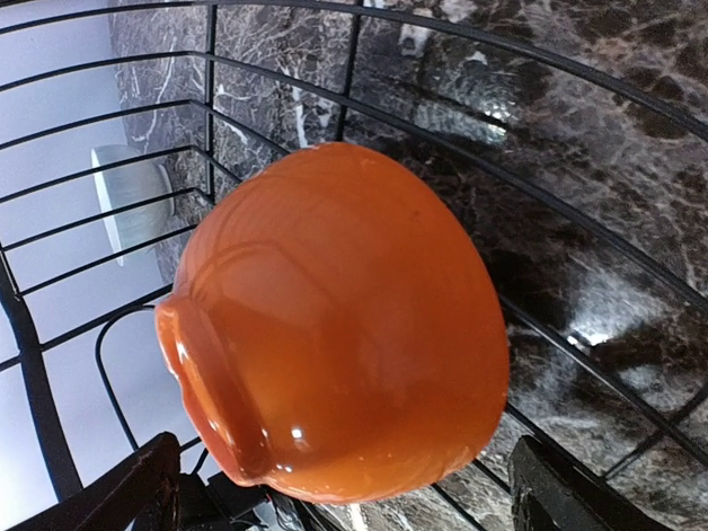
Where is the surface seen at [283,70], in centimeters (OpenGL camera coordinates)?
(-3.1, 8.6, -15.4)

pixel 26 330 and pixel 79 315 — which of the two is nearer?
pixel 26 330

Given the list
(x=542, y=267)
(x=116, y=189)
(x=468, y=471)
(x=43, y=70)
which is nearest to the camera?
(x=542, y=267)

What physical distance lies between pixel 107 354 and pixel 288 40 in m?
0.545

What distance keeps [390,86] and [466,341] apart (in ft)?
0.277

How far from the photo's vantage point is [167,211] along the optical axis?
1.085ft

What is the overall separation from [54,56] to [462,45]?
63.1cm

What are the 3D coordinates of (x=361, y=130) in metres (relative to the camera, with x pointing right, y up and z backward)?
(0.003, 0.048, -0.132)

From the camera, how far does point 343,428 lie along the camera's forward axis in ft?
0.226

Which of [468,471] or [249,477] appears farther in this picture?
[468,471]

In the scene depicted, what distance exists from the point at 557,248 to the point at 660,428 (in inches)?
2.40

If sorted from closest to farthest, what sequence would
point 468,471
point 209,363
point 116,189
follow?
point 209,363 → point 468,471 → point 116,189

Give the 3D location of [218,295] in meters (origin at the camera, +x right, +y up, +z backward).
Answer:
(-0.029, -0.006, -0.078)

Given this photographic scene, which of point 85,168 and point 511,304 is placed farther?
point 85,168

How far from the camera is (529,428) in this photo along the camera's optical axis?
113 millimetres

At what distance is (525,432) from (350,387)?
0.085 meters

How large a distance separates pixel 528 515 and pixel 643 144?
0.311ft

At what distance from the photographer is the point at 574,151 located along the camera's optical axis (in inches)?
3.18

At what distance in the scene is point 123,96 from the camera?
40.8cm

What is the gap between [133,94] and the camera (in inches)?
14.32

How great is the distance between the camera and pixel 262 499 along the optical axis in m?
0.408

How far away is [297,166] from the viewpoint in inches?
3.57

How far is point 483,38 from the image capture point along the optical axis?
0.085 m
